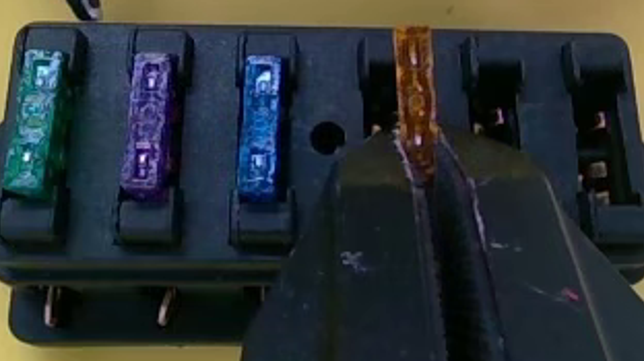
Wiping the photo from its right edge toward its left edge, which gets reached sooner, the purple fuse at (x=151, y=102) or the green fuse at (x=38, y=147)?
the purple fuse
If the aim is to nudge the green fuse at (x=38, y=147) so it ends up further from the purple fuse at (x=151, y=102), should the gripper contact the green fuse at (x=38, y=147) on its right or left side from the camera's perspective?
right
